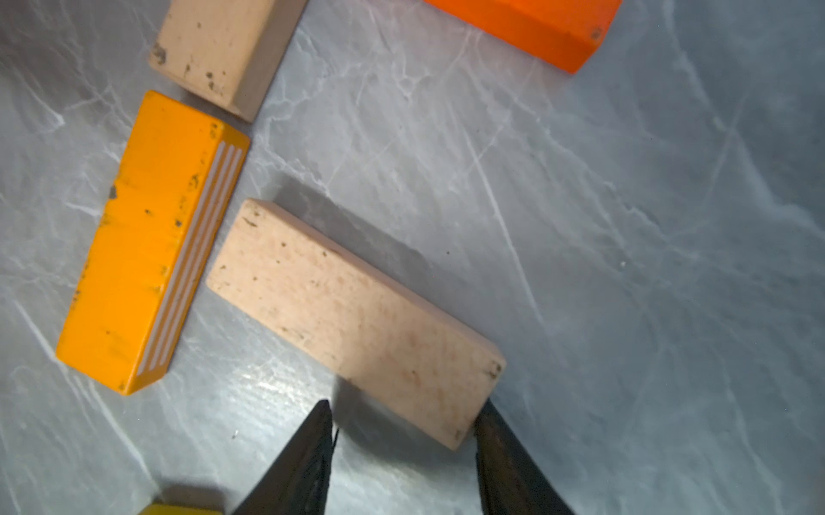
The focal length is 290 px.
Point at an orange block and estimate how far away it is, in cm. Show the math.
Position in the image: (143, 250)
Endpoints: (100, 383), (200, 112)
Size in pixels = sqrt((200 - 100)^2 + (383 - 112)^2) = 289 px
Real size: about 8.6 cm
Distance = focal length * real size / size in pixels = 290 * 8.6 / 289 = 8.6 cm
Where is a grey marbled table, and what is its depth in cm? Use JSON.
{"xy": [624, 268], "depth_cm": 9.3}
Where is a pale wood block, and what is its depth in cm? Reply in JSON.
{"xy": [353, 320], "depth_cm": 8.5}
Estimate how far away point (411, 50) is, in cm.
9.6
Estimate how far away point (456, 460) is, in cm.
9.9
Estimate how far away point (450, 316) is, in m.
0.09
